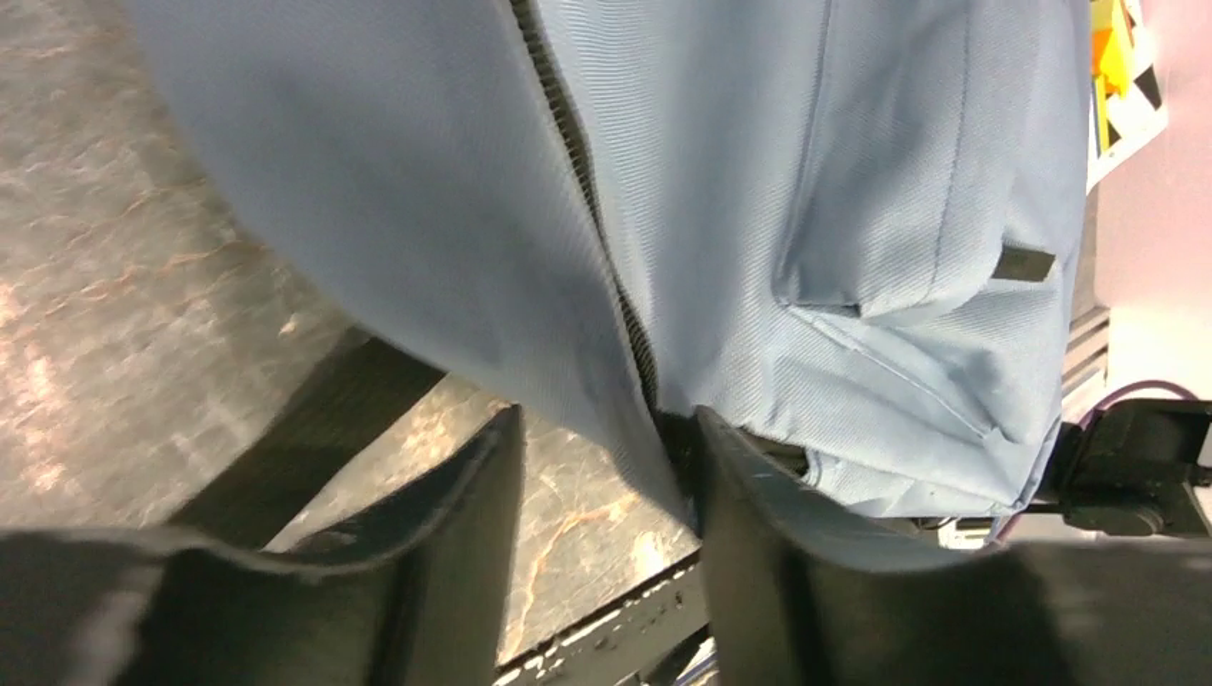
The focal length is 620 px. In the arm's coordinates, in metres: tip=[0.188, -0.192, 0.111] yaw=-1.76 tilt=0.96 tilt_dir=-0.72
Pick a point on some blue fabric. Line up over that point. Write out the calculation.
Blue fabric: at (835, 142)
Going straight down, the gripper lands at: (451, 374)
Gap right in the image ≈ 0.090 m
Gap up in the image ≈ 0.077 m
Image right, in the arm's axes = (cos(yaw), sin(yaw)) = (cos(-1.76), sin(-1.76)) = (-0.188, -0.982)
Image up, in the arm's axes = (-sin(yaw), cos(yaw)) = (0.982, -0.188)
Move = gap right × image right + gap up × image up = 0.090 × (-0.188, -0.982) + 0.077 × (0.982, -0.188) = (0.059, -0.103) m
Goal = tip + move = (0.188, -0.192) + (0.059, -0.103) = (0.247, -0.295) m
Distance to move = √(0.059² + (-0.103)²) = 0.119 m
Lined up before moving (within 0.02 m)? 0.119 ≥ 0.02, so no
